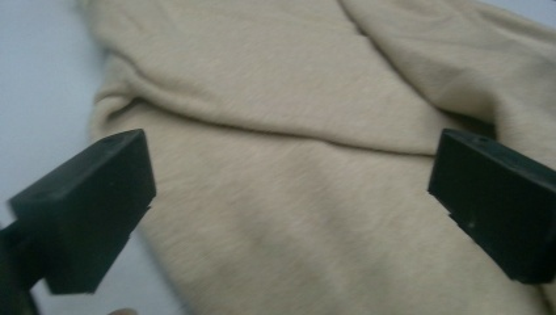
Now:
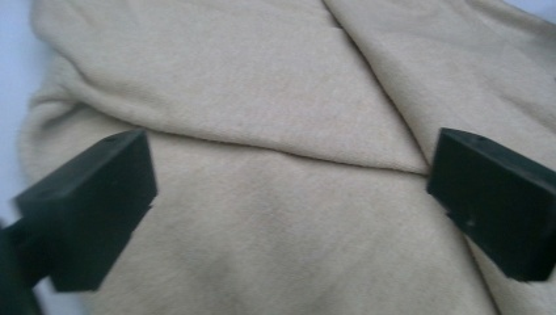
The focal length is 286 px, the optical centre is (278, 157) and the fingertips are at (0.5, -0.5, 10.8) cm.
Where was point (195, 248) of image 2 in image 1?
[257, 220]
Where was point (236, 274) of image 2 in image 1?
[296, 245]
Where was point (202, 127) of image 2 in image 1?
[250, 119]
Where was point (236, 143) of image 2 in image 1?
[282, 133]
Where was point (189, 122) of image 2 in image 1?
[238, 114]
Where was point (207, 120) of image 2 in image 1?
[254, 112]
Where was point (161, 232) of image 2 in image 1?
[223, 208]
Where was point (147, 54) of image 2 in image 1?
[192, 56]
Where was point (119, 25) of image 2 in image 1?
[166, 32]
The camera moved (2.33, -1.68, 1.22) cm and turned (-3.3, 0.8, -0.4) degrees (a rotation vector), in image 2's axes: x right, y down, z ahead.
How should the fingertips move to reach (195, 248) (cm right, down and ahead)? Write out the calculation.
Match in image 1: (257, 220)
Lens distortion: small
Without the rotation = (257, 220) rotated by (3.3, -0.8, 0.4) degrees = (253, 203)
Parallax in x = 253 − 195 = 58 px
Pixels from centre = 253 − 278 = -25 px
Depth = (focal length × move right − pixels from centre × move ahead) / parallax = (286 × 2.33 − (-25) × 1.22) / 58 = (666.38 − (-30.5)) / 58 = 696.88 / 58 = 12.0 cm
Right of the camera = (x − centre x) × depth / focal length = (195 − 278) × 12.0 / 286 = -3.5 cm
Down from the camera = (y − centre y) × depth / focal length = (248 − 157) × 12.0 / 286 = 3.8 cm
Offset = (right, down, depth) − fingertips = (-3.5, 3.8, 12.0) − (0.5, -0.5, 10.8) = (-4.0, 4.3, 1.2) cm
Between the fingers? no
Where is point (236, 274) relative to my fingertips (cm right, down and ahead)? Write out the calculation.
Match in image 1: (296, 245)
Lens distortion: small
Without the rotation = (296, 245) rotated by (3.3, -0.8, 0.4) degrees = (291, 227)
Parallax in x = 291 − 236 = 55 px
Pixels from centre = 291 − 278 = 13 px
Depth = (focal length × move right − pixels from centre × move ahead) / parallax = (286 × 2.33 − 13 × 1.22) / 55 = (666.38 − 15.86) / 55 = 650.52 / 55 = 11.8 cm
Right of the camera = (x − centre x) × depth / focal length = (236 − 278) × 11.8 / 286 = -1.7 cm
Down from the camera = (y − centre y) × depth / focal length = (274 − 157) × 11.8 / 286 = 4.8 cm
Offset = (right, down, depth) − fingertips = (-1.7, 4.8, 11.8) − (0.5, -0.5, 10.8) = (-2.2, 5.3, 1.0) cm
Between the fingers? no
